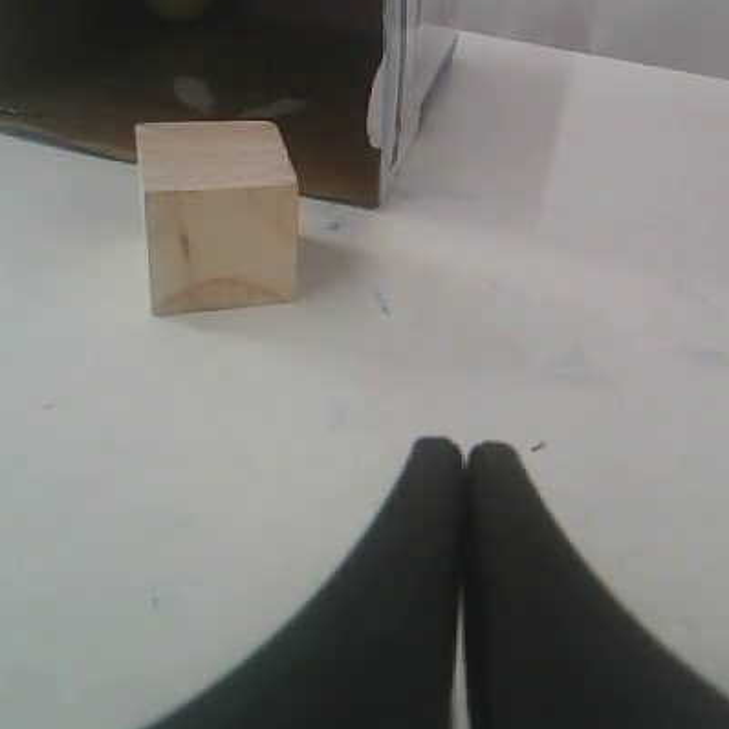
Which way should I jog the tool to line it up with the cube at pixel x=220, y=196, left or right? Left.
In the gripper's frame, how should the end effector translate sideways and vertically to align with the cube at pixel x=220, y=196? Left 3.7 inches, down 1.1 inches.
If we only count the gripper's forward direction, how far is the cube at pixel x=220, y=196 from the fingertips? 9.8 inches.
